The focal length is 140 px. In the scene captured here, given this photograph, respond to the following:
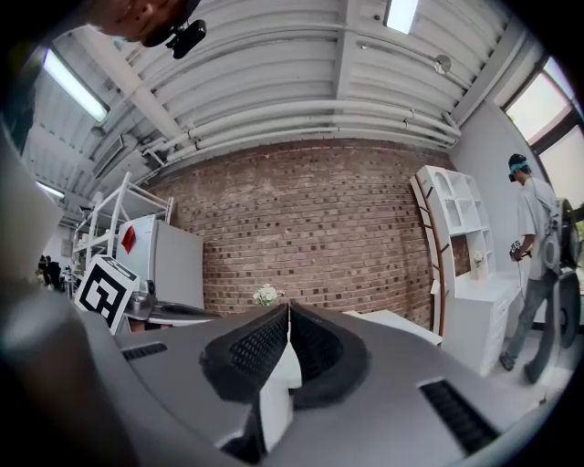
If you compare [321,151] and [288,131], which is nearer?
[288,131]

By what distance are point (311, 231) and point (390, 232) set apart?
0.716 m

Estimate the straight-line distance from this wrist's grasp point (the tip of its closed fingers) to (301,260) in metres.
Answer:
1.003

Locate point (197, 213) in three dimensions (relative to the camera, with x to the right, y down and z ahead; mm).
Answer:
(-980, -226, 1272)

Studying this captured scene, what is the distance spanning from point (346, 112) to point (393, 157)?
0.733m

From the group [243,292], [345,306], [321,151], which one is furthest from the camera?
[321,151]

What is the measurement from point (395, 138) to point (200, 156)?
2495 mm

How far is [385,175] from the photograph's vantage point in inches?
47.26

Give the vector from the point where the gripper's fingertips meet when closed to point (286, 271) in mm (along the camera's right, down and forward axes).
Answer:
(-28, 236, 978)

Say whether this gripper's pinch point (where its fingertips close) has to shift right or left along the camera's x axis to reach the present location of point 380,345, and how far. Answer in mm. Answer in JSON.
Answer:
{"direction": "right", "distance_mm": 48}

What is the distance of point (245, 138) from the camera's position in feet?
3.977

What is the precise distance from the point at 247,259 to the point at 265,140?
4.271 feet

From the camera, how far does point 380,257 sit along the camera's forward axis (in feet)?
3.418

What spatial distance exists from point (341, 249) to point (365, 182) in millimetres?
707

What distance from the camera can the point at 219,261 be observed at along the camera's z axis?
3.759 feet

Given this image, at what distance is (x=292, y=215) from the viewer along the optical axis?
1.181 m

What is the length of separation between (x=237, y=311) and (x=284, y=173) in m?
1.331

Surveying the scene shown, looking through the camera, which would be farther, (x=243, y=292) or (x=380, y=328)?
(x=243, y=292)

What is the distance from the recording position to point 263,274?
1.094 meters

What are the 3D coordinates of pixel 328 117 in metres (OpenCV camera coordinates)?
(0.361, -1.164, 1.086)

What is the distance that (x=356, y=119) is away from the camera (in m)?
1.067

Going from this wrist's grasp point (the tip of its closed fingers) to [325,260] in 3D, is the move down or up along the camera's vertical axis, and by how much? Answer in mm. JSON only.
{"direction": "down", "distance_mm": 148}

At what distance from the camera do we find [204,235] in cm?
121.1

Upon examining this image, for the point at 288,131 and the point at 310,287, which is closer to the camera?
the point at 310,287

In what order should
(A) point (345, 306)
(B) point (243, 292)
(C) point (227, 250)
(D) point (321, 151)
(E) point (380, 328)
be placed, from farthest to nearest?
1. (D) point (321, 151)
2. (C) point (227, 250)
3. (B) point (243, 292)
4. (A) point (345, 306)
5. (E) point (380, 328)

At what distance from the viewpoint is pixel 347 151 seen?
4.250 feet

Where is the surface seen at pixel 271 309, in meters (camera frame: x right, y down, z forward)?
(-0.015, 0.056, 0.096)
